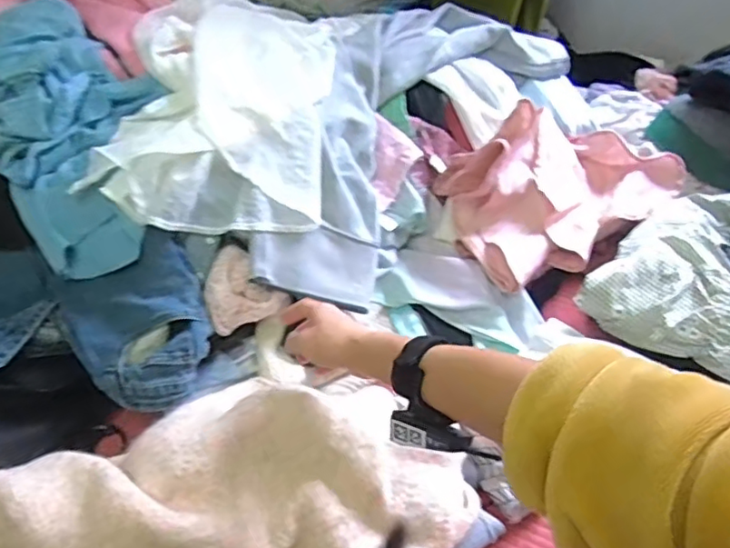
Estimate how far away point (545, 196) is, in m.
0.802
